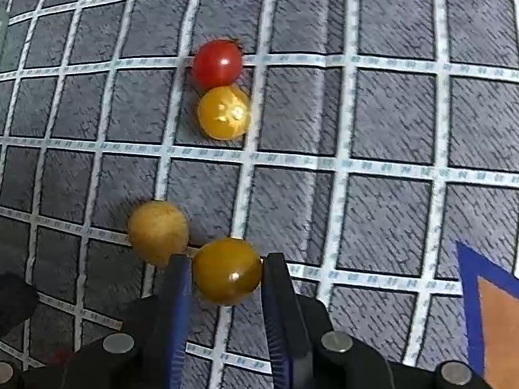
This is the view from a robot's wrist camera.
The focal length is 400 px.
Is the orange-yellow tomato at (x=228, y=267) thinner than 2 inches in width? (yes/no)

Yes.

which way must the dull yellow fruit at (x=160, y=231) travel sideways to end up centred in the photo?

Right.

